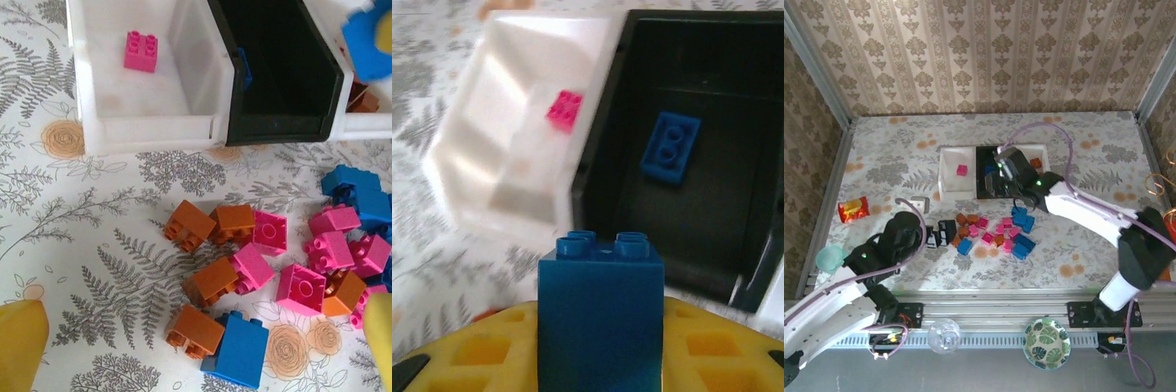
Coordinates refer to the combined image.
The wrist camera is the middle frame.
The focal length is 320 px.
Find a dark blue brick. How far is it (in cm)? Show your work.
Position in the image: (601, 315)
Edge pixels: (538, 315), (662, 315)
Size in pixels = 662 - 538 = 124 px
Real size ~ 3.1 cm
Depth = focal length * real size / size in pixels = 320 * 3.1 / 124 = 8.0 cm
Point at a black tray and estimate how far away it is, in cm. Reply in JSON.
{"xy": [738, 204], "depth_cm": 23.7}
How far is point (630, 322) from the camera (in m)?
0.079
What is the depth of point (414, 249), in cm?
31.0
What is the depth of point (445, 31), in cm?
39.7
